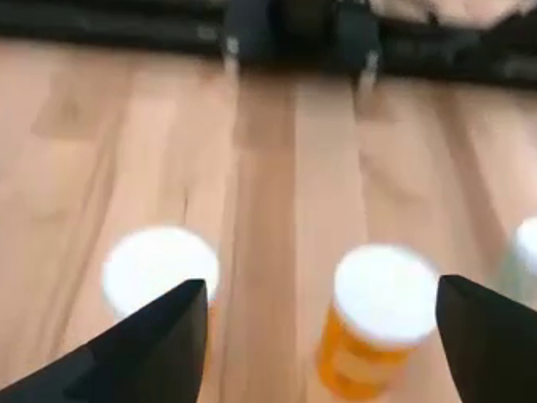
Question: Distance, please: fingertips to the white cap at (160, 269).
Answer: roughly 104mm

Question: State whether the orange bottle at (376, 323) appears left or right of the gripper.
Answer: Right!

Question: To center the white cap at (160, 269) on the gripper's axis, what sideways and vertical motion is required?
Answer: 53mm left / 34mm down

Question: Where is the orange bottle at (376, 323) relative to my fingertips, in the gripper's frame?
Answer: 29mm right / 51mm down / 71mm forward

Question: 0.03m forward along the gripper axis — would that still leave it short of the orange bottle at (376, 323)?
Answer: Yes

